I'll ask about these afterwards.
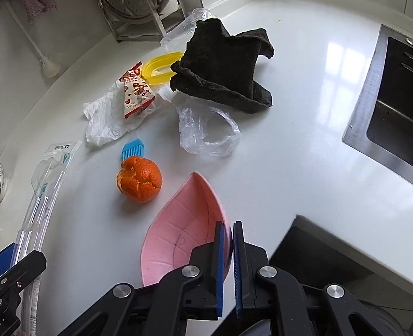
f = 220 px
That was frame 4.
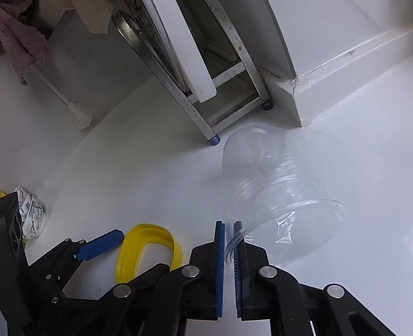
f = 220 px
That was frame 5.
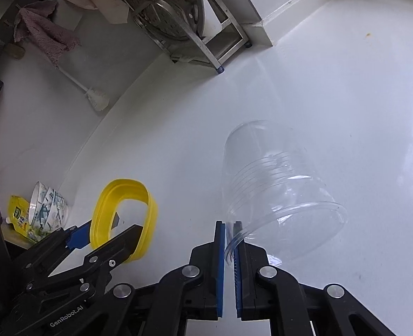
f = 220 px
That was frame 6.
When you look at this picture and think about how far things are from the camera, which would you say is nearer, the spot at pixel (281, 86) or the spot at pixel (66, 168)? The spot at pixel (281, 86).
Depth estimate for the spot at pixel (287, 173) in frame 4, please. 19.1 centimetres.
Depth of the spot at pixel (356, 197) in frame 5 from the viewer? 12.6 centimetres.
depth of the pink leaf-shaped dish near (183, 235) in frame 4 14.4 centimetres.
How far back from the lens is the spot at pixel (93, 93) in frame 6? 43.2 centimetres.
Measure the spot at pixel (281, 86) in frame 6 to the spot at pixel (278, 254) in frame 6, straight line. 19.0 centimetres.
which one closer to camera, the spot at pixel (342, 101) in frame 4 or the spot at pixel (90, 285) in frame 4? The spot at pixel (90, 285) in frame 4.
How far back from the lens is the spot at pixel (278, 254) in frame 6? 13.4 centimetres.
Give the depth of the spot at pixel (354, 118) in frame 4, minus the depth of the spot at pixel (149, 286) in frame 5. 12.4 centimetres.
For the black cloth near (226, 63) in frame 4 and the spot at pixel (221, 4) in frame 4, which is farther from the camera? The spot at pixel (221, 4) in frame 4.
